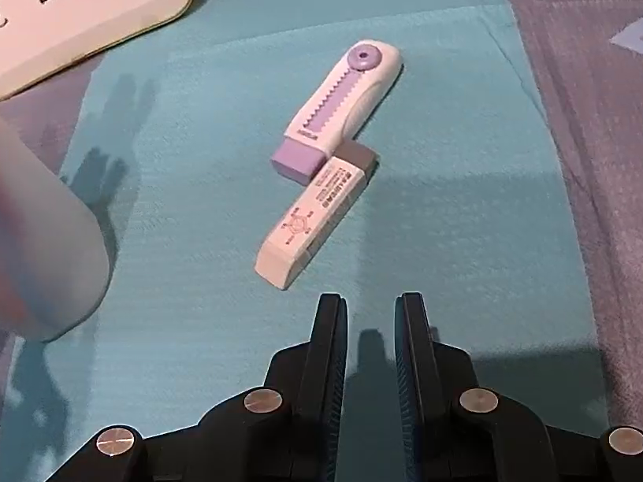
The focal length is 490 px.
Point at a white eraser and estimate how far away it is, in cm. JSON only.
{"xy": [315, 220], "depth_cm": 18.1}
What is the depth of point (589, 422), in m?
0.14
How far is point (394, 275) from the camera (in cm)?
17.5
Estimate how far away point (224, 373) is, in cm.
16.3
